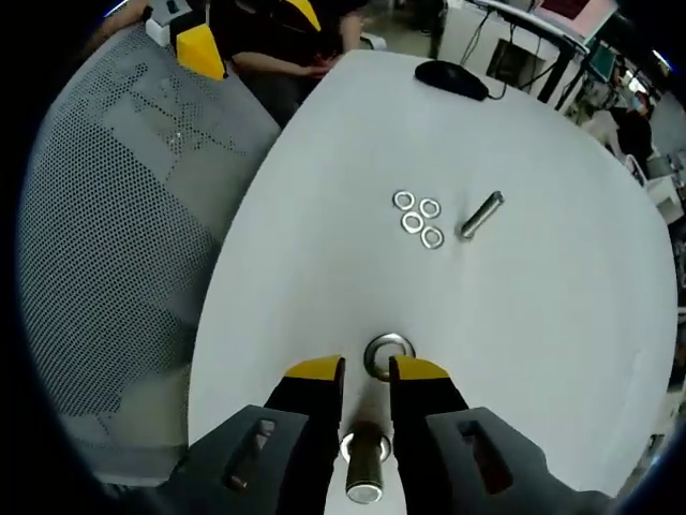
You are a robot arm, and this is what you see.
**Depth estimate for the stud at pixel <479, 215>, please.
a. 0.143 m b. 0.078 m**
a.

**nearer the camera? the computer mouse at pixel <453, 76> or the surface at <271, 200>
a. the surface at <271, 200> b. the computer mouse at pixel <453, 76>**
a.

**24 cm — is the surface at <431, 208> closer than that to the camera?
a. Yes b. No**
a.

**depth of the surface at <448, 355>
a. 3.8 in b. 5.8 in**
b.

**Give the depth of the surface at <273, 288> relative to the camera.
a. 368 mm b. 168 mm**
b.

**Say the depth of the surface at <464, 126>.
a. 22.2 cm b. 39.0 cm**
a.

